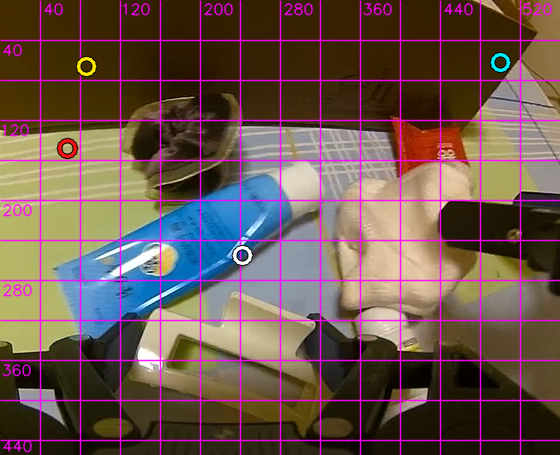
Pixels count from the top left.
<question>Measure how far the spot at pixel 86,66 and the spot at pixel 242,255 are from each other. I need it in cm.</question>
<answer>12.8 centimeters</answer>
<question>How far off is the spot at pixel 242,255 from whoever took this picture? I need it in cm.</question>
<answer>17.7 centimeters from the camera.</answer>
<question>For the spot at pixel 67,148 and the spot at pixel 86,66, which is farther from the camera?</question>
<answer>The spot at pixel 67,148 lies farther out.</answer>
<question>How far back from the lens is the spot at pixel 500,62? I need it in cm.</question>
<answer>Somewhere near 20.1 centimeters.</answer>
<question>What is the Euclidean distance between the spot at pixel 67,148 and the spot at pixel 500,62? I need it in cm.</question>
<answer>Straight line: 28.5 centimeters.</answer>
